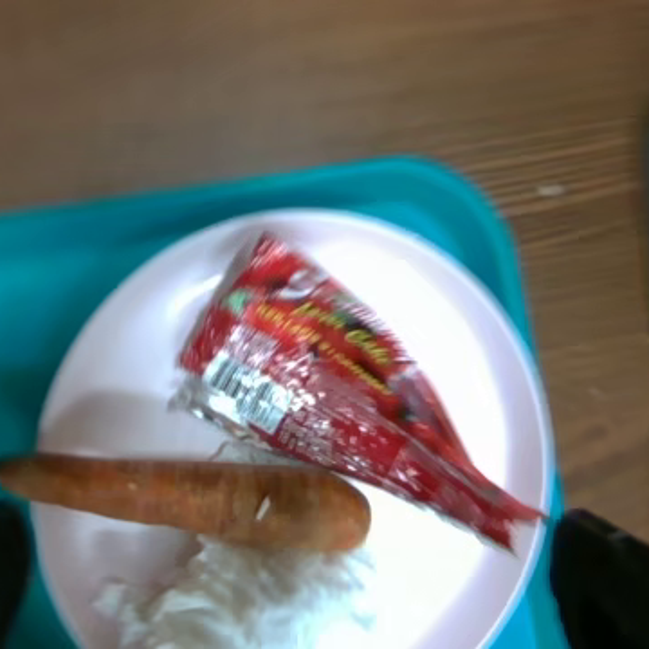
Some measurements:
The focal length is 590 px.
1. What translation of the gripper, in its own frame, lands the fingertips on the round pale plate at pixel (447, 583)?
The TCP reaches the round pale plate at pixel (447, 583) after a tool-frame translation of 2.5 inches to the right, 4.7 inches down and 3.6 inches forward.
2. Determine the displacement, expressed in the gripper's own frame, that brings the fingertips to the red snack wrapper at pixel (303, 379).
Shift 0.2 inches to the right, 1.3 inches down and 4.0 inches forward.
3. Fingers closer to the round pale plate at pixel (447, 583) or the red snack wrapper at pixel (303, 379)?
That would be the red snack wrapper.
